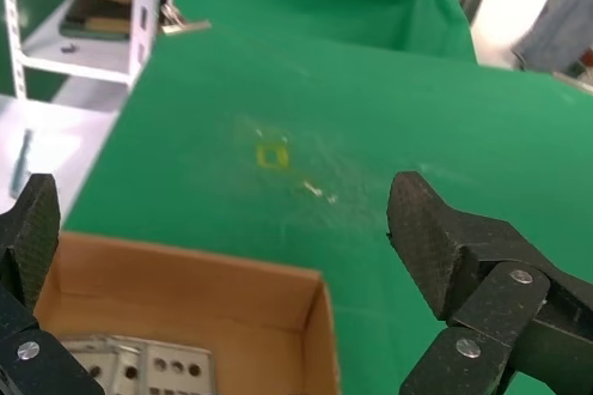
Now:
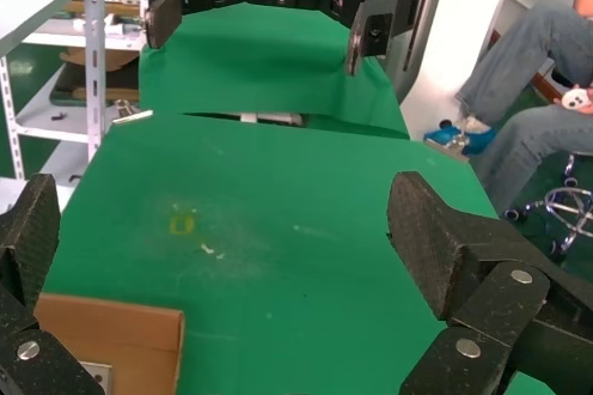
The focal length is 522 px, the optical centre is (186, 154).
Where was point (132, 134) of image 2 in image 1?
[188, 47]
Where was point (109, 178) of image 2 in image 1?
[165, 97]
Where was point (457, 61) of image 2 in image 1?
[519, 7]
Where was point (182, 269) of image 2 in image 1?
[284, 214]
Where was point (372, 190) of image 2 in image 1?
[507, 127]
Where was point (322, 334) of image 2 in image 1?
hidden
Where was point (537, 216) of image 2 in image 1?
hidden
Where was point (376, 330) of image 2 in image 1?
hidden
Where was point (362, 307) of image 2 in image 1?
hidden
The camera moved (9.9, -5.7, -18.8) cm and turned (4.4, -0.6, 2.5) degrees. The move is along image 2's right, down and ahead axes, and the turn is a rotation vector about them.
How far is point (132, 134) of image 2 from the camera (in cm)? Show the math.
Same point in image 1: (188, 47)
Lens distortion: small
Corrected for the turn = (188, 47) rotated by (-4.4, 0.6, -2.5) degrees = (190, 88)
Shift in x = 190 − 132 = 58 px
Pixels from centre = 190 − 186 = 4 px
Depth = (focal length × move right − pixels from centre × move ahead) / shift = (522 × 9.9 − 4 × (-18.8)) / 58 = (5167.8 − (-75.2)) / 58 = 5243 / 58 = 90.4 cm
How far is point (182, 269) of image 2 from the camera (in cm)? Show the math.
Same point in image 1: (284, 214)
Lens distortion: small
Corrected for the turn = (284, 214) rotated by (-4.4, 0.6, -2.5) degrees = (294, 251)
Shift in x = 294 − 182 = 112 px
Pixels from centre = 294 − 186 = 108 px
Depth = (focal length × move right − pixels from centre × move ahead) / shift = (522 × 9.9 − 108 × (-18.8)) / 112 = (5167.8 − (-2030.4)) / 112 = 7198.2 / 112 = 64.3 cm
